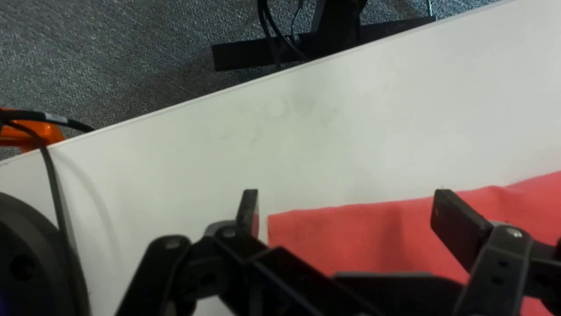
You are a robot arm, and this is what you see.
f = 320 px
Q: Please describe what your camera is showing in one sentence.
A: A black gripper is held over a white tabletop with a red cloth on it, with dark grey carpet, black cables and a bit of something orange beyond the table.
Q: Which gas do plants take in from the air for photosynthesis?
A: Carbon dioxide
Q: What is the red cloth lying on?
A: The red cloth is lying on the white table.
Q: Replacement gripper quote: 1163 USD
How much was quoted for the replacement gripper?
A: 1163 USD
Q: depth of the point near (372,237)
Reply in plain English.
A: It's roughly 19.5 cm from the lens.
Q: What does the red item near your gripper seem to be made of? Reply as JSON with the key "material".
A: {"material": "fabric"}
